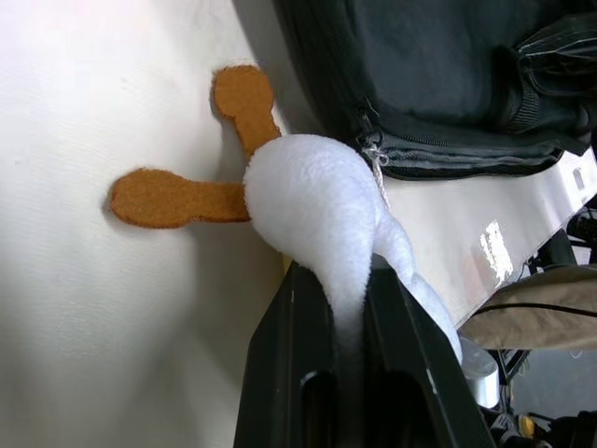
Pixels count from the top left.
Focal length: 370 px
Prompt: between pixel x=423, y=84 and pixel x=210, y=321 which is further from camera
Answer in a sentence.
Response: In terms of distance to the camera, between pixel x=423, y=84 and pixel x=210, y=321 the larger belongs to pixel x=423, y=84.

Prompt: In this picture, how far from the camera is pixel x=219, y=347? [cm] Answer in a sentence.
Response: Looking through the camera, pixel x=219, y=347 is about 9.7 cm away.

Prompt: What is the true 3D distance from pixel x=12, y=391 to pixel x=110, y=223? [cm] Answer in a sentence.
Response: The distance from pixel x=12, y=391 to pixel x=110, y=223 is 3.8 cm.

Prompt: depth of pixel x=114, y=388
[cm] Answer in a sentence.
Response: The depth of pixel x=114, y=388 is 8.2 cm.

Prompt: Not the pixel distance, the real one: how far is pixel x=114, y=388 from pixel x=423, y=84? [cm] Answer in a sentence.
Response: A straight line from pixel x=114, y=388 to pixel x=423, y=84 would be 15.2 cm long.

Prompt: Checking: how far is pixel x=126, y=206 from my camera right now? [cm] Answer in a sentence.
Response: The camera sees pixel x=126, y=206 at a depth of 8.6 cm.

